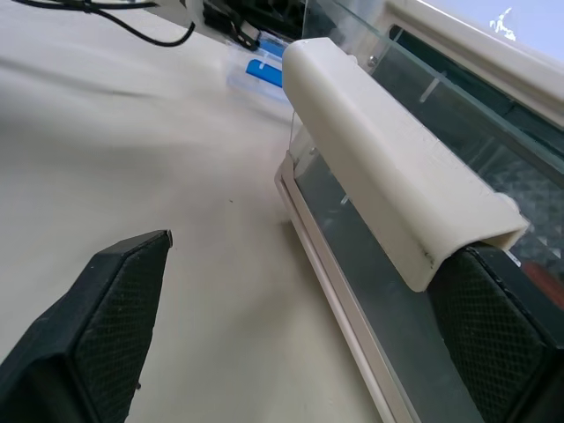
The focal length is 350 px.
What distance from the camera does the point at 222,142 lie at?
1.264 ft

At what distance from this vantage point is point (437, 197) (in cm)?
8.2

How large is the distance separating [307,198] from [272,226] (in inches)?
2.37

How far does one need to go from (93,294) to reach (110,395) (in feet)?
0.064

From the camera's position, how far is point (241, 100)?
48.4cm

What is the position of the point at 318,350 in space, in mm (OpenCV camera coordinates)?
(27, 93, 231)

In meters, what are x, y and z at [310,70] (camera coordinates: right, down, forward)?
(0.012, -0.050, 0.123)

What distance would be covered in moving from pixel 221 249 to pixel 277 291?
52mm

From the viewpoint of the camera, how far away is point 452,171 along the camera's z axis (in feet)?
0.287

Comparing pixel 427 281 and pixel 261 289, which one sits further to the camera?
pixel 261 289

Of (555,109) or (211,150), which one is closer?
(555,109)

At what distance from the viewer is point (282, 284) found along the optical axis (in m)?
0.264

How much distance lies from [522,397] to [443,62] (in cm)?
16.6

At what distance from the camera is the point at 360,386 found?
0.726 ft

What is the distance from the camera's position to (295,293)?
0.263m

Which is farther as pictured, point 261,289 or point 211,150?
point 211,150

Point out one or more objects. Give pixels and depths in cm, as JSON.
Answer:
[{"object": "handle", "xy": [388, 149], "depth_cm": 9.4}]

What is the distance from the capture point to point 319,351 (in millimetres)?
230
